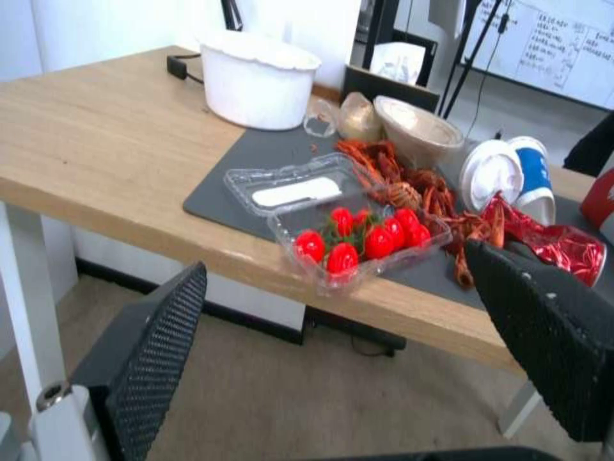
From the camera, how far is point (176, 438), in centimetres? about 88.1 centimetres
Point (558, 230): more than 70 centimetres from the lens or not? no
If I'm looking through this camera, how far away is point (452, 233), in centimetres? about 36.4 centimetres
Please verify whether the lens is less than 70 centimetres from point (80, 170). yes
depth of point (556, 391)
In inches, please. about 3.1 inches
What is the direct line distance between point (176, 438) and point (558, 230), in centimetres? about 95.7 centimetres
